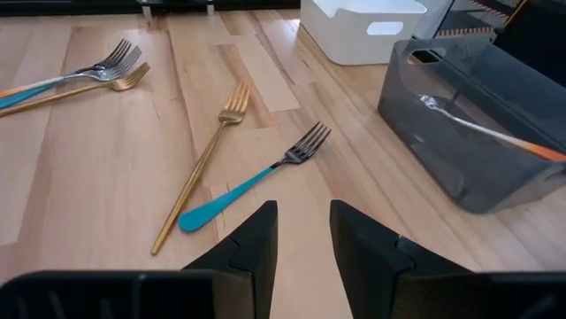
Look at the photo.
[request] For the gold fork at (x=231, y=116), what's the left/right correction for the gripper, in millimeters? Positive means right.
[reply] -67
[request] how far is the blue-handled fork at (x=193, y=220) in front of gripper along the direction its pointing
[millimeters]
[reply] 106
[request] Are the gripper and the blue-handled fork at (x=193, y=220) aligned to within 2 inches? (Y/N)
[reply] N.
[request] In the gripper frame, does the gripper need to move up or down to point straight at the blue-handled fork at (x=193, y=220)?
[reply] down
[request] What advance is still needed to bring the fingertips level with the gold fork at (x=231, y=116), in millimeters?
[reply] 224
